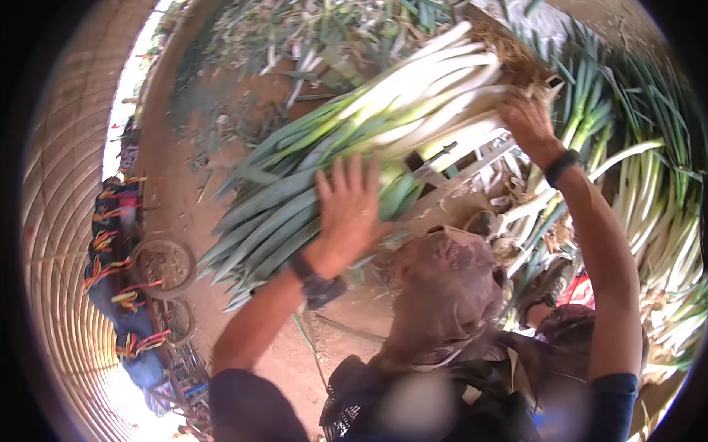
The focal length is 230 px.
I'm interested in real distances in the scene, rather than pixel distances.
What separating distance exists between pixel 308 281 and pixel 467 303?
0.192m

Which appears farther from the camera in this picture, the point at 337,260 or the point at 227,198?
the point at 227,198

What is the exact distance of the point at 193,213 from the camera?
1611mm

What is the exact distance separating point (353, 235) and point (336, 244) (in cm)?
2.9

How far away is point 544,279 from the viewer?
51.3cm

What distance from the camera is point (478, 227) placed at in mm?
591

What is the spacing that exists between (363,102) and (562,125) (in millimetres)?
600

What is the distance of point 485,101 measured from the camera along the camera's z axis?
14.13 inches

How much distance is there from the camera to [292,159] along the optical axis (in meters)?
0.447

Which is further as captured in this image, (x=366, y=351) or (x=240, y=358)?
(x=366, y=351)

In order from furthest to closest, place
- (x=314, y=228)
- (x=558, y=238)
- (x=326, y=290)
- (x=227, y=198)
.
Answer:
1. (x=227, y=198)
2. (x=558, y=238)
3. (x=314, y=228)
4. (x=326, y=290)

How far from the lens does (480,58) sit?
351mm

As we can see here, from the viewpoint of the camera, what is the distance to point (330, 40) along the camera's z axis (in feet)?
2.596

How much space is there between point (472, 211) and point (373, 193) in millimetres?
453

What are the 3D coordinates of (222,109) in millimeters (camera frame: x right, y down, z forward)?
(-925, -774, 1256)

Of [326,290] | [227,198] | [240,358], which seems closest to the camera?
[240,358]

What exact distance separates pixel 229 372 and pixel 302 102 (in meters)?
1.050

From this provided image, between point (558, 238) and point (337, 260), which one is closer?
point (337, 260)

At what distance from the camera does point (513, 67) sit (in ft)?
1.010

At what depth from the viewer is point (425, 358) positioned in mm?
322

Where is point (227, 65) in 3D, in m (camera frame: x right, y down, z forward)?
(-1.020, -1.221, 1.281)

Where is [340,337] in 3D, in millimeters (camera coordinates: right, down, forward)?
(-65, 499, 892)

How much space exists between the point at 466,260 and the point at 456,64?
436 millimetres
